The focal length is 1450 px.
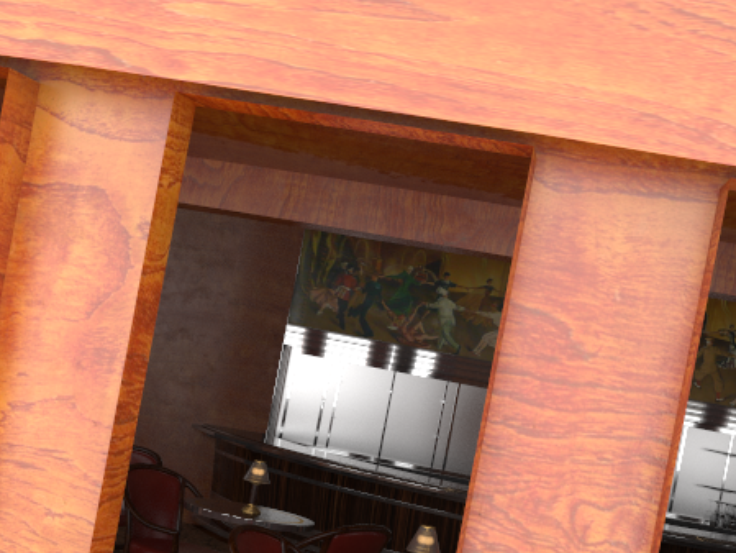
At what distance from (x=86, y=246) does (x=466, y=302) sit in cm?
1184

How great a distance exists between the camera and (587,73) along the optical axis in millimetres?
3180

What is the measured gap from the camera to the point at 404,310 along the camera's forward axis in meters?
15.3

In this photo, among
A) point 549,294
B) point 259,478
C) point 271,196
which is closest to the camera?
point 549,294

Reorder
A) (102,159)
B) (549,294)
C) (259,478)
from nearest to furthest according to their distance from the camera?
(549,294) < (102,159) < (259,478)

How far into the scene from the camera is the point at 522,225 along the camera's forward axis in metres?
3.32

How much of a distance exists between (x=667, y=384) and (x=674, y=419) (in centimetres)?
8

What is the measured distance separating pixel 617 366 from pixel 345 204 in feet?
9.19

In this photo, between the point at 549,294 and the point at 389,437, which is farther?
the point at 389,437

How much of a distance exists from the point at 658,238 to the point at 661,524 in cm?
65

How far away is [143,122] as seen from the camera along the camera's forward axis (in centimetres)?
358

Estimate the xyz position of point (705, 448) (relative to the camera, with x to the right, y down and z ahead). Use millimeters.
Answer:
(3576, 1827, 15431)

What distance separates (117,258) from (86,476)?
1.77 feet

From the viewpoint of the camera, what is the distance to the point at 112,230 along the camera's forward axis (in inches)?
140

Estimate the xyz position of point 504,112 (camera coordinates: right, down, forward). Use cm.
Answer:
(29, -35, 320)

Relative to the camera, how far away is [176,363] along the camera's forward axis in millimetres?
14921

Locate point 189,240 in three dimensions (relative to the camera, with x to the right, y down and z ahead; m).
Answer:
(-1.84, -0.37, 15.00)

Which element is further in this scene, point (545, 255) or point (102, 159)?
point (102, 159)

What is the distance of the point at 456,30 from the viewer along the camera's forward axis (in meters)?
3.23

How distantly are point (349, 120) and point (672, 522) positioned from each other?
486 inches

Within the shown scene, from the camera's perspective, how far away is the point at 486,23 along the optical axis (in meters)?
3.22

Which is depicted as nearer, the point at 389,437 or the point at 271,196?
the point at 271,196

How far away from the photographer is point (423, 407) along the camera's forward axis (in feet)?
50.6
